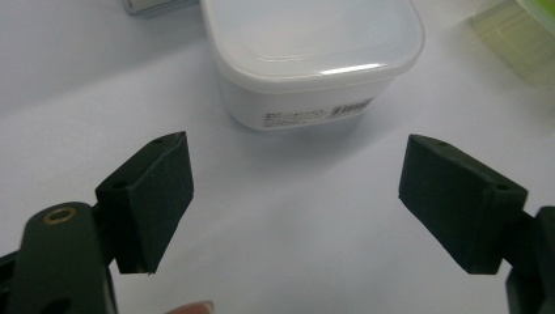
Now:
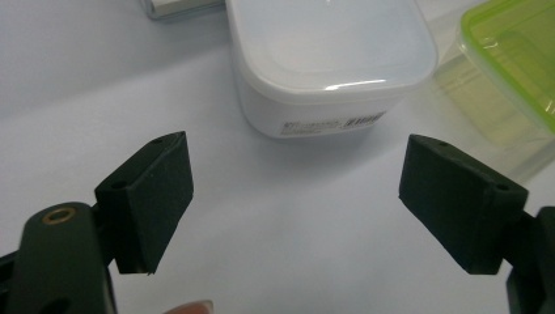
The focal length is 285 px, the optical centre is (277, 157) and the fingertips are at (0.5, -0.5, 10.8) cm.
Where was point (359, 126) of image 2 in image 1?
[347, 114]
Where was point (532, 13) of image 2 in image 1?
out of view
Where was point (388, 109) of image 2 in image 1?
[376, 94]
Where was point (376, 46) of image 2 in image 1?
[359, 28]
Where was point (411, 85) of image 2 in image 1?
[399, 67]
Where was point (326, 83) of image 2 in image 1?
[305, 69]
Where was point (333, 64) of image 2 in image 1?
[312, 50]
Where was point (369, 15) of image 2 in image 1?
out of view
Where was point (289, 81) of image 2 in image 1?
[266, 70]
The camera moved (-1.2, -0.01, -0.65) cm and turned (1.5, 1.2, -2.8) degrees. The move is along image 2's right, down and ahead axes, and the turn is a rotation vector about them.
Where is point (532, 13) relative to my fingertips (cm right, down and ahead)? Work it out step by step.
Match in image 1: out of view, so can't triangulate
Depth by eye ≈ 21.2 cm
Right of the camera ≈ 19.1 cm
Down from the camera ≈ -10.8 cm
Offset = (right, down, depth) - fingertips = (19.1, -10.8, 21.2) - (0.5, -0.5, 10.8) = (18.6, -10.3, 10.4) cm
Would the fingertips close on that exact spot? no
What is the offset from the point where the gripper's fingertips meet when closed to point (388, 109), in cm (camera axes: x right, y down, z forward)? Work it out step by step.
Match in image 1: (376, 94)
Lens distortion: small
With the camera's turn undone = (376, 94) rotated by (-1.5, -1.2, 2.8) degrees = (372, 107)
Disparity in x = 372 - 388 = -16 px
Pixels from centre = 372 - 277 = 95 px
Depth = (focal length · move right - pixels from centre · move ahead) / disparity = (285 · (-1.2) - 95 · (-0.65)) / (-16) = (-342 - (-61.75)) / (-16) = -280.25 / (-16) = 17.5 cm
Right of the camera = (x - centre x) · depth / focal length = (388 - 277) · 17.5 / 285 = 6.8 cm
Down from the camera = (y - centre y) · depth / focal length = (109 - 157) · 17.5 / 285 = -2.9 cm
Offset = (right, down, depth) - fingertips = (6.8, -2.9, 17.5) - (0.5, -0.5, 10.8) = (6.3, -2.4, 6.7) cm
Would the fingertips close on that exact spot? no
